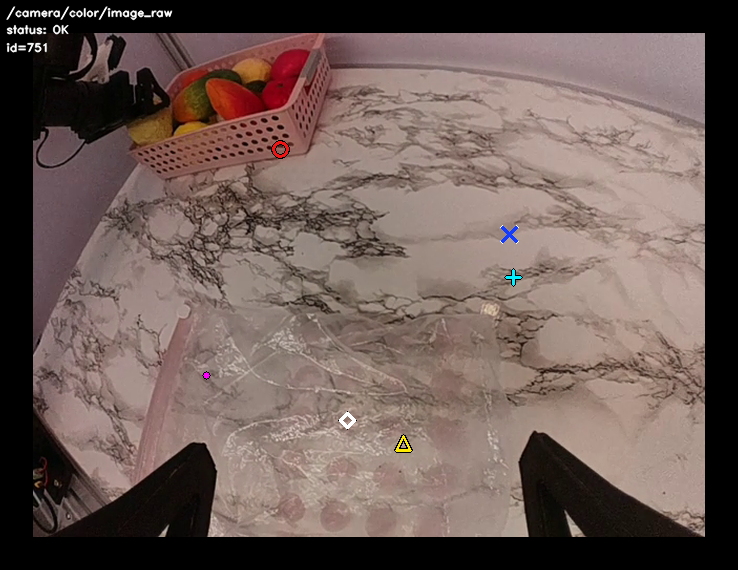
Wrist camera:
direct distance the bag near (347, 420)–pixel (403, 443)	0.05 metres
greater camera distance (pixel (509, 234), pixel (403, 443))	pixel (509, 234)
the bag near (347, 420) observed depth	0.29 metres
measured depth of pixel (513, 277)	0.31 metres
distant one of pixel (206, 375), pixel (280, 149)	pixel (280, 149)
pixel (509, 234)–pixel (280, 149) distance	0.30 metres
